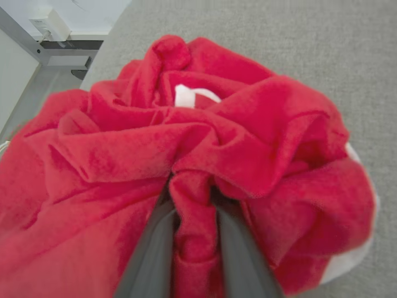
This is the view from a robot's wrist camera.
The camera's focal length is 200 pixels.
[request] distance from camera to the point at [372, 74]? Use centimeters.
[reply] About 11.8 cm.
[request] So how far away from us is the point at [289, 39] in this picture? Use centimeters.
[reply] Close to 14.5 cm.
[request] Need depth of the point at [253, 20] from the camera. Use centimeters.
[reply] The point at [253, 20] sits about 16.4 cm away.
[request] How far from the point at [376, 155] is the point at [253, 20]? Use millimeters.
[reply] Around 133 mm.
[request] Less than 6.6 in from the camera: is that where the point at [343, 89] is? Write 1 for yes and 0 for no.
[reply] 1
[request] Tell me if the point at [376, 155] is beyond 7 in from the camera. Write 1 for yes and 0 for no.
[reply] 0
